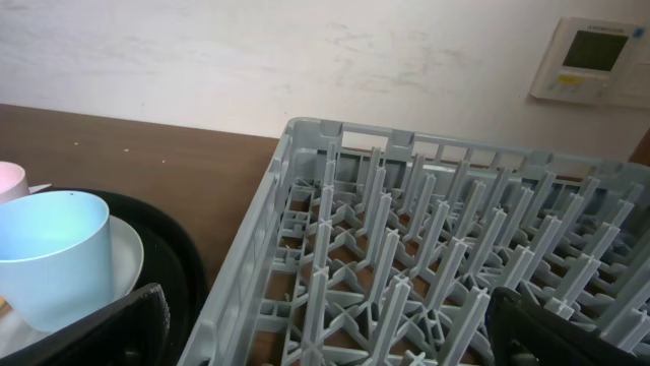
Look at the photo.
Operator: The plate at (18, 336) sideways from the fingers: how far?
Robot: 222 millimeters left
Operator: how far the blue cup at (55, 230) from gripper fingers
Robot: 262 millimeters
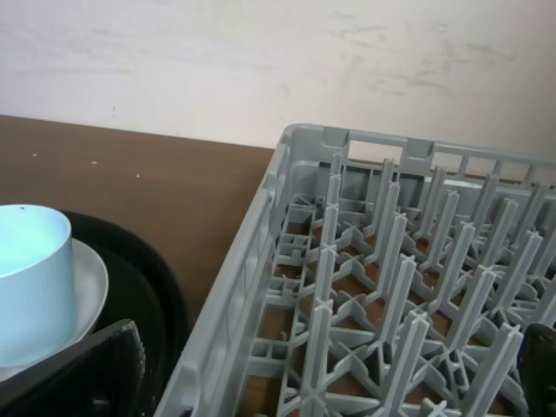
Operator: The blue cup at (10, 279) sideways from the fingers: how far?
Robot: 168 millimeters left
